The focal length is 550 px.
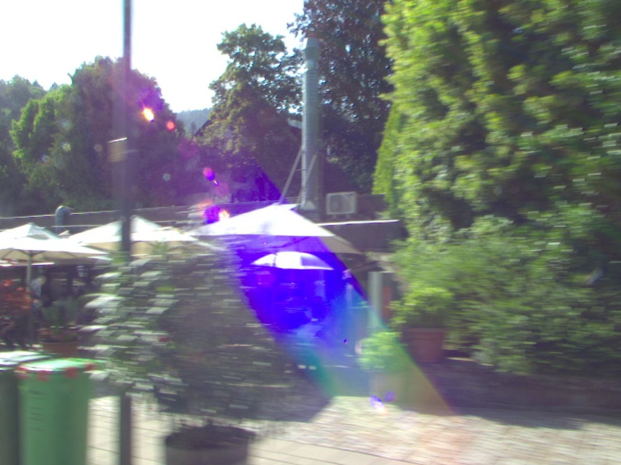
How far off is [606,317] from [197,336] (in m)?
5.37

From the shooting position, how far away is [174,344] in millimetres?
3206

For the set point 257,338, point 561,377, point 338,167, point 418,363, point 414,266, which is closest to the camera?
point 257,338

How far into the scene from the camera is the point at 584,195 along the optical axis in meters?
7.30

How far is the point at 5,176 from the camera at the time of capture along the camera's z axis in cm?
3767

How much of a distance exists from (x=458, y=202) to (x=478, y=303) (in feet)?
11.5

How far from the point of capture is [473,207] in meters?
10.2

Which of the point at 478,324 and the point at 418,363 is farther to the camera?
the point at 478,324

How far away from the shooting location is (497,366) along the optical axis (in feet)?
23.0

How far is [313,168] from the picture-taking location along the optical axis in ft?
58.8

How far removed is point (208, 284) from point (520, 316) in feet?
15.1

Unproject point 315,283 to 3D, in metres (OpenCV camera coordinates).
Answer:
(0.12, 1.29, 14.38)

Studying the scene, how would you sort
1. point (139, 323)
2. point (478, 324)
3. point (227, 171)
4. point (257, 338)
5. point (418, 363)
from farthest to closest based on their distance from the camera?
point (227, 171), point (478, 324), point (418, 363), point (139, 323), point (257, 338)

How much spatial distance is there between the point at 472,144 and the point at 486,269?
8.51 ft

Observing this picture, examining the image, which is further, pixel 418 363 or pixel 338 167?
pixel 338 167

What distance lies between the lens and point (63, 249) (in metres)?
9.53

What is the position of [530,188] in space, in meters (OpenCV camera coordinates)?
(3.10, -0.59, 8.01)

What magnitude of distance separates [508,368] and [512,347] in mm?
276

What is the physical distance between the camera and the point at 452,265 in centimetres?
818

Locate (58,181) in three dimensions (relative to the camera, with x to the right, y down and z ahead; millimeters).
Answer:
(-17108, -3274, 37151)

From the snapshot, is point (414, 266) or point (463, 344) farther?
point (414, 266)

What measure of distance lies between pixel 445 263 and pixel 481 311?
1176 mm

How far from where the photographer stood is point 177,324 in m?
3.19
